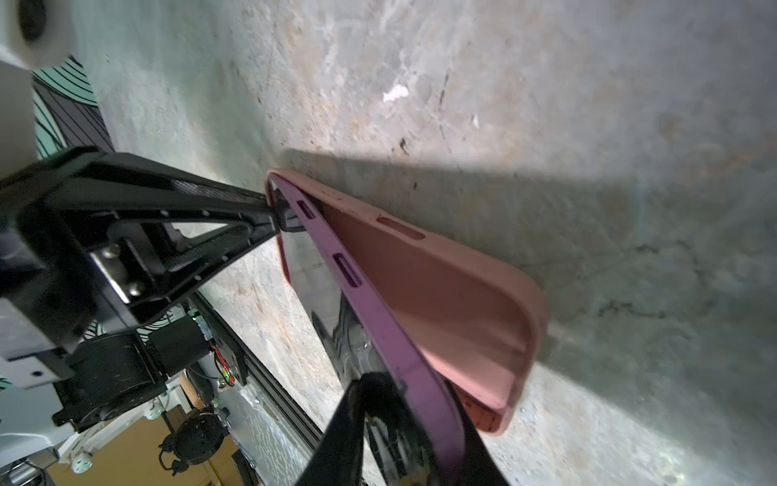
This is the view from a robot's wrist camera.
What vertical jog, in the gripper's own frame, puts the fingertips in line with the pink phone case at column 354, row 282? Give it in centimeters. In gripper coordinates, the vertical correction needed to align with the pink phone case at column 354, row 282 is 4 cm up.
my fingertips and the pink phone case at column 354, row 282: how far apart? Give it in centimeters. Straight-line range from the fingertips to the pink phone case at column 354, row 282: 4 cm.
